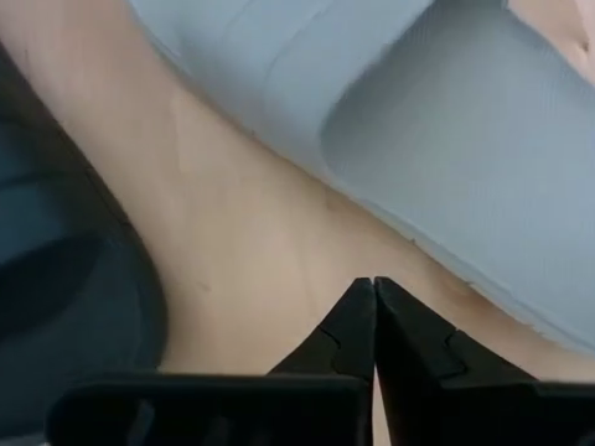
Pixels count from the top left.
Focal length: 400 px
If the pale slide at <484, 161> is dragged toward the black slide at <10, 273>, which side of the pale slide at <484, 161> trails, left or right? Right.
If the photo were rotated a quarter turn clockwise, would the black slide at <10, 273> end up nearer the bottom or top? Top.
If the next step is grabbing the pale slide at <484, 161>, which way, left or right in the camera image, should the gripper head? Right.
